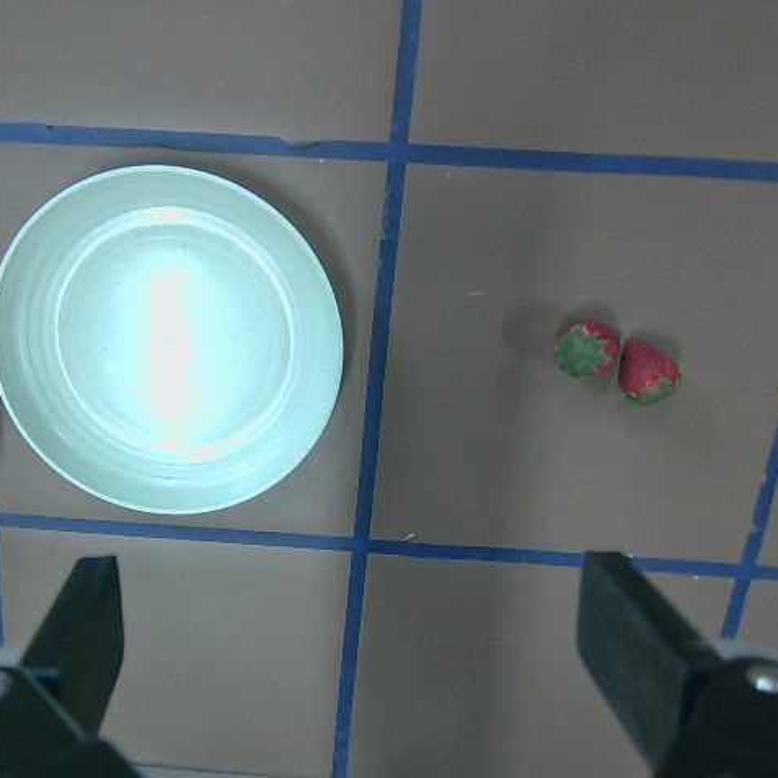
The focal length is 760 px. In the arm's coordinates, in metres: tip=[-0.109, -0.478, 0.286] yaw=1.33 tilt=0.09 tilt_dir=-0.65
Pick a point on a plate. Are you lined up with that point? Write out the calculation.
Plate: at (167, 328)
Going straight down, the gripper lands at: (342, 317)
Error right in the image ≈ -0.100 m
Error up in the image ≈ -0.009 m
Image right, in the arm's axes = (cos(yaw), sin(yaw)) = (cos(1.33), sin(1.33)) = (0.238, 0.971)
Image up, in the arm's axes = (-sin(yaw), cos(yaw)) = (-0.971, 0.238)
Move = error right × image right + error up × image up = -0.100 × (0.238, 0.971) + (-0.009) × (-0.971, 0.238) = (-0.015, -0.099) m
Goal = tip + move = (-0.109, -0.478) + (-0.015, -0.099) = (-0.124, -0.577) m
Length of the move = √((-0.015)² + (-0.099)²) = 0.100 m
Lined up (within 0.02 m)? 0.100 ≥ 0.02, so no
